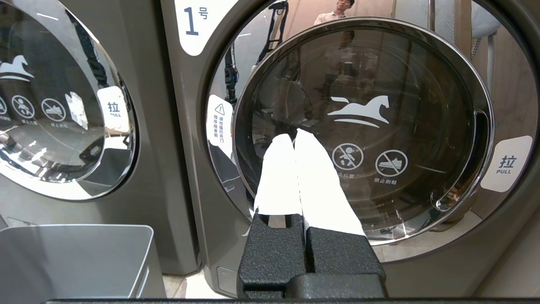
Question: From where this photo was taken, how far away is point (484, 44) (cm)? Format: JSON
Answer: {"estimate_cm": 35.6}

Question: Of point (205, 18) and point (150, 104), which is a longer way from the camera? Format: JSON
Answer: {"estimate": "point (150, 104)"}

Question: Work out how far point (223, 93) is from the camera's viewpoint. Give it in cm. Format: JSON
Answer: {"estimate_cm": 47.2}

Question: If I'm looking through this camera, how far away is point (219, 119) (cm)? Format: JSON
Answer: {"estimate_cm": 49.6}

